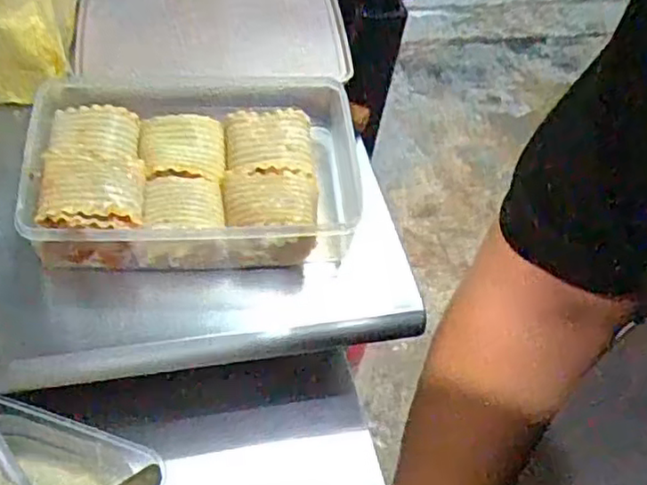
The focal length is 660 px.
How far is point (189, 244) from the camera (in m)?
0.593
